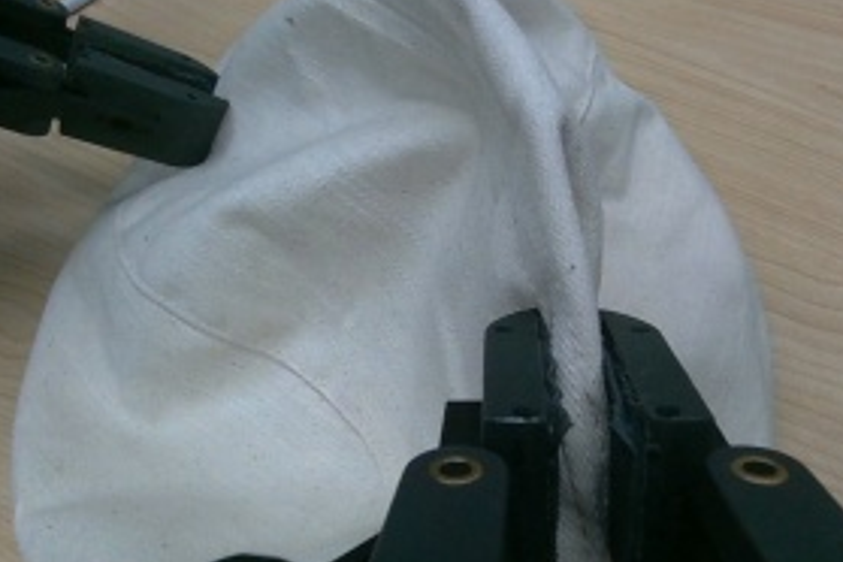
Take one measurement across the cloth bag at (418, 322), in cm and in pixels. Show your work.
True span ≈ 20.5 cm
Edges: (44, 320), (763, 324)
Span in the image = √((763 − 44)² + (324 − 320)²) = 719 px
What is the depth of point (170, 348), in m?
0.17
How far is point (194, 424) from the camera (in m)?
0.17
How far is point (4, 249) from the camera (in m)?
0.22
